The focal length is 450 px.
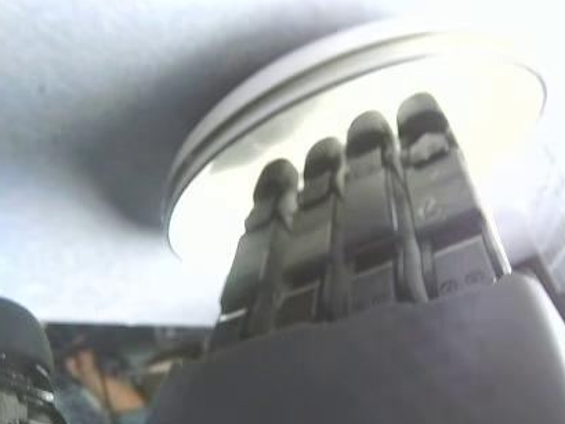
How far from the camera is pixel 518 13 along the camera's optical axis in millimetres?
203

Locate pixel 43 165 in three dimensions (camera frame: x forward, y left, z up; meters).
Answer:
(0.183, 0.095, 0.018)

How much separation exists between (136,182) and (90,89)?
2.51 inches

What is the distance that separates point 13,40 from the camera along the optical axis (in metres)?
0.13

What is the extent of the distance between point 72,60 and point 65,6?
1.9 centimetres

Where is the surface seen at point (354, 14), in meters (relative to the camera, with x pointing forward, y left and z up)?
(0.170, -0.026, 0.070)

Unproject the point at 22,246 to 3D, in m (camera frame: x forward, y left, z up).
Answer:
(0.231, 0.132, -0.018)

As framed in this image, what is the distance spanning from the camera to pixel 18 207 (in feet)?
0.66

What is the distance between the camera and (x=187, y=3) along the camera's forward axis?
14.3cm

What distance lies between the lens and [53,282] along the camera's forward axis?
27.8 cm

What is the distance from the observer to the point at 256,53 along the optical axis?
17.0 cm

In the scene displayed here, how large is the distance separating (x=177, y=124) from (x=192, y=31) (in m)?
0.04

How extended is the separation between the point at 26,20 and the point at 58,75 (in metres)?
0.02

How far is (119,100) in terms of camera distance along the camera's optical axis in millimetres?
166

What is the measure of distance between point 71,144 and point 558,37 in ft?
0.76

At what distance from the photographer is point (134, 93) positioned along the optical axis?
16.6cm

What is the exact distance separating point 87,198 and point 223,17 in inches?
4.33

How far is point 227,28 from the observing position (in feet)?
0.51
